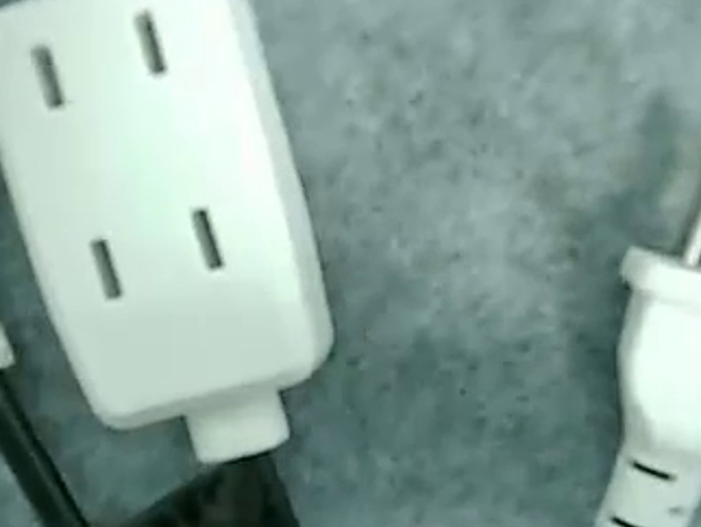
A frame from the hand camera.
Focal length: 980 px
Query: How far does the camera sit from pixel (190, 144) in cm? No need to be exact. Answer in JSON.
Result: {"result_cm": 11}
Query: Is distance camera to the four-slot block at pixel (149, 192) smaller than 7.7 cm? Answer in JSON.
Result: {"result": false}
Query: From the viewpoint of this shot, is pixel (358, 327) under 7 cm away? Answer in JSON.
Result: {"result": false}
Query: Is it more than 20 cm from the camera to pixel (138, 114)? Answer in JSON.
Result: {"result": false}
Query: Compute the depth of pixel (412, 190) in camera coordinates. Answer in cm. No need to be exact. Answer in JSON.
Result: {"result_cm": 12}
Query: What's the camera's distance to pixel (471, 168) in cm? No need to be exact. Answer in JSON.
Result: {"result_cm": 12}
